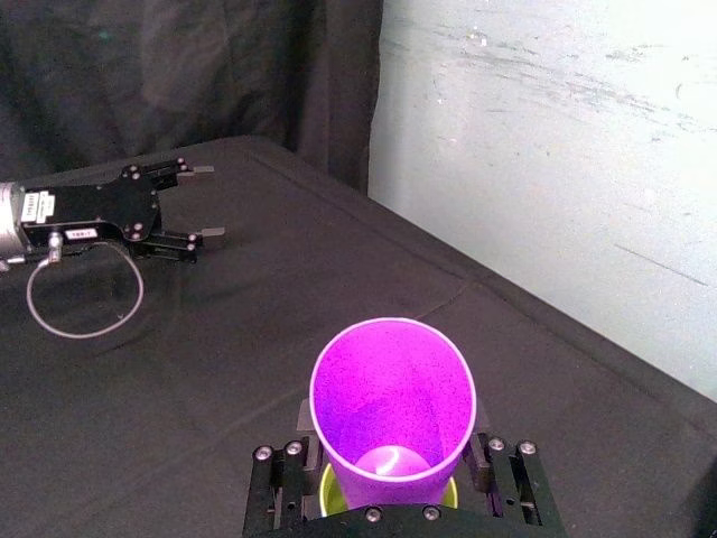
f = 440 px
How much further from the camera does the spot at (532, 209) appear to be than the spot at (690, 443)? In inches, please.
16.0 in
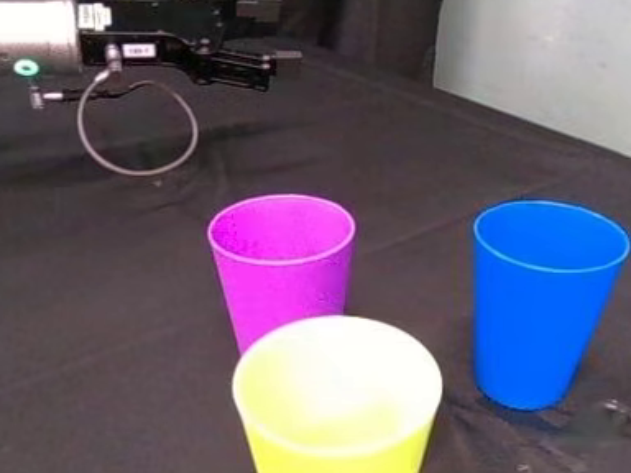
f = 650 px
How much further from the camera does the spot at (211, 0) appear to be than the spot at (529, 321)? In inches, please.
8.8 in
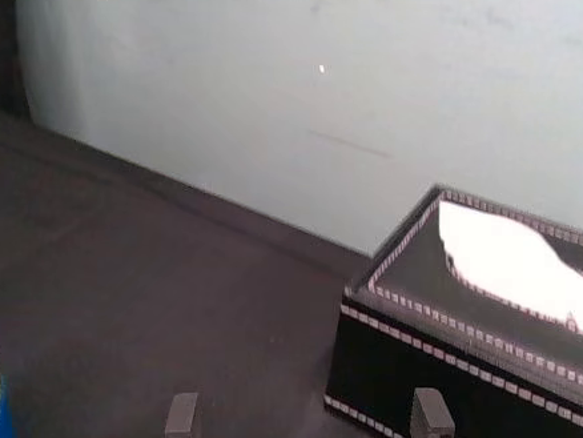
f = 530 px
How much further from the camera does the spot at (325, 172) appear to be than the spot at (208, 290)? In inches, please.
13.9 in
